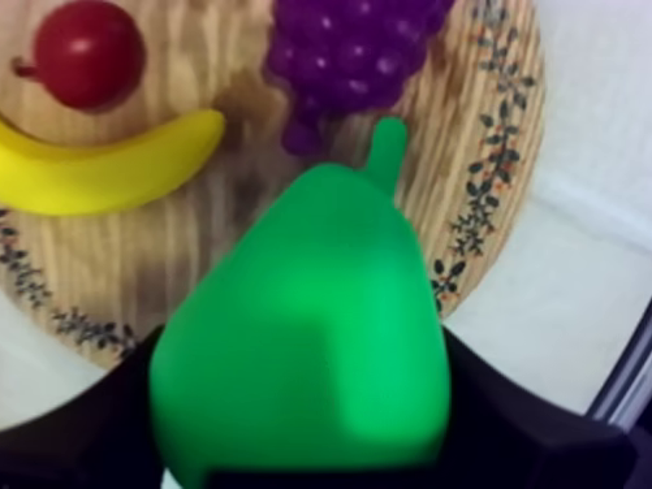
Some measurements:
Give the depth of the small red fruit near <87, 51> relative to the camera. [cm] Around 18.7 centimetres.
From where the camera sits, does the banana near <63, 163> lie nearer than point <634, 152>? yes
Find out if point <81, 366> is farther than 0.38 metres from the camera no
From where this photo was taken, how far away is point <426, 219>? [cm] Point <426, 219> sits about 25.7 centimetres away.
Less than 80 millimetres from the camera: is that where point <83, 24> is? no
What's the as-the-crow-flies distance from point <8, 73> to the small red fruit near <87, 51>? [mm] Somewhere around 77 millimetres.
